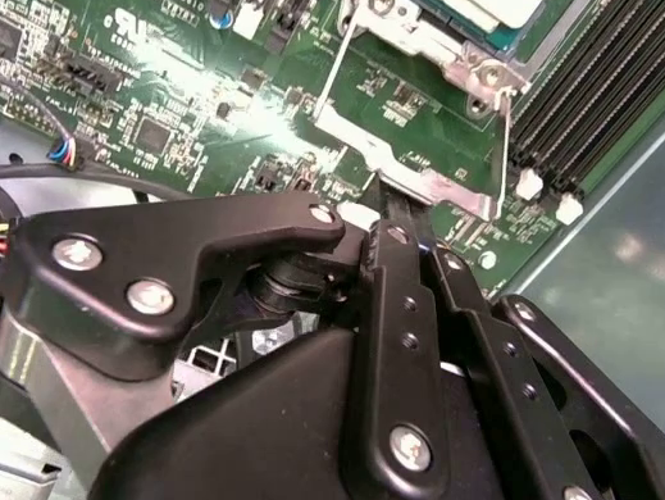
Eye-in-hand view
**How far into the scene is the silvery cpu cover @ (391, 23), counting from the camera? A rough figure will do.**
0.17m.

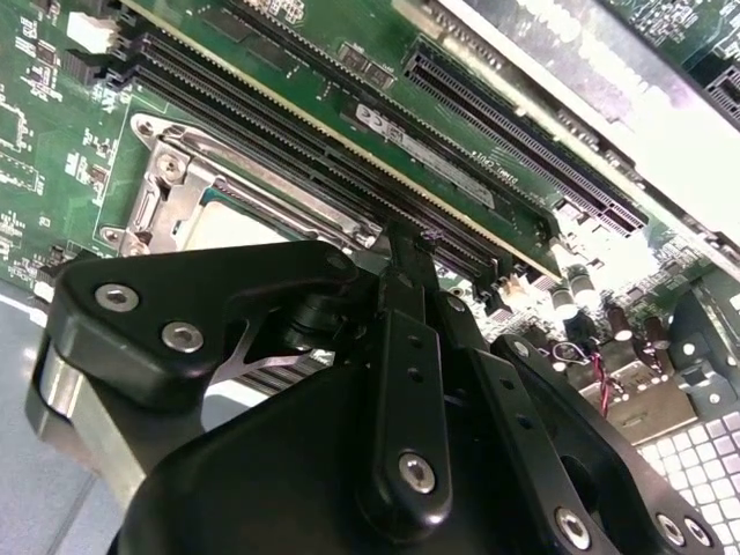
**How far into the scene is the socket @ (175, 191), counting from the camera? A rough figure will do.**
0.16m.

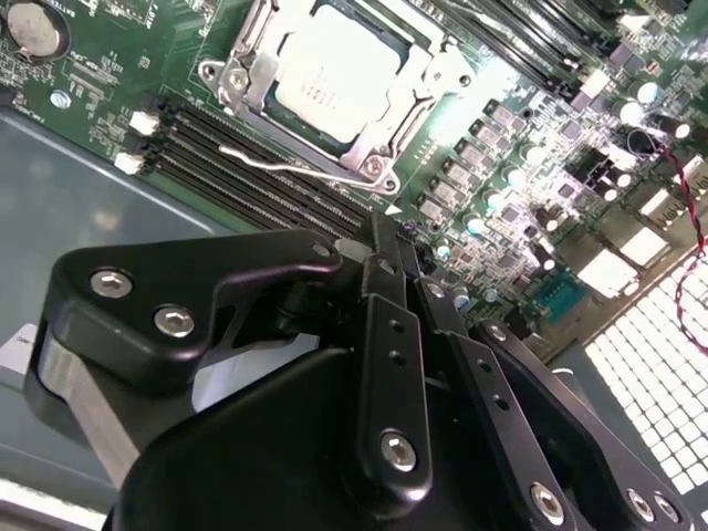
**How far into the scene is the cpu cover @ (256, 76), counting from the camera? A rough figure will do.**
0.18m.

